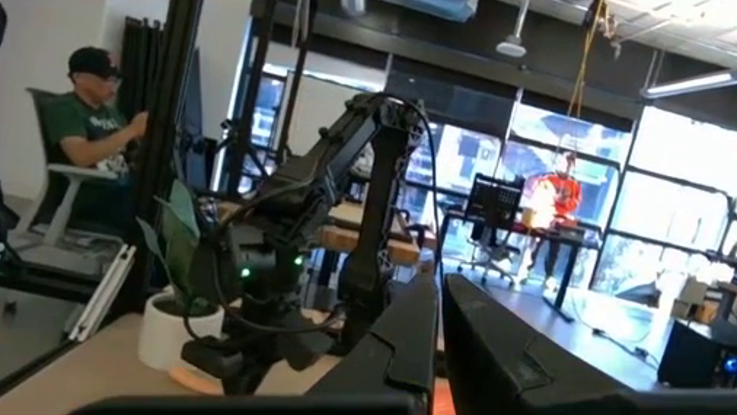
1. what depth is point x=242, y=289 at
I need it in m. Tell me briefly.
Roughly 0.48 meters.
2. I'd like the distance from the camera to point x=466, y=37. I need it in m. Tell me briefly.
Roughly 4.37 meters.
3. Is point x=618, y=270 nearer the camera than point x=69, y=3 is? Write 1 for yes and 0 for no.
0
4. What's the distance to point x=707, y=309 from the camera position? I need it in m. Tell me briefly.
3.62 meters.
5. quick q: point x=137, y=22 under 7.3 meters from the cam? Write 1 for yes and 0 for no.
1
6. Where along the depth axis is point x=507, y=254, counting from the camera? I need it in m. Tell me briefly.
Approximately 4.09 meters.
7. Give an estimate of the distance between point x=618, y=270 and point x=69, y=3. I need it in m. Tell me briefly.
Close to 4.99 meters.
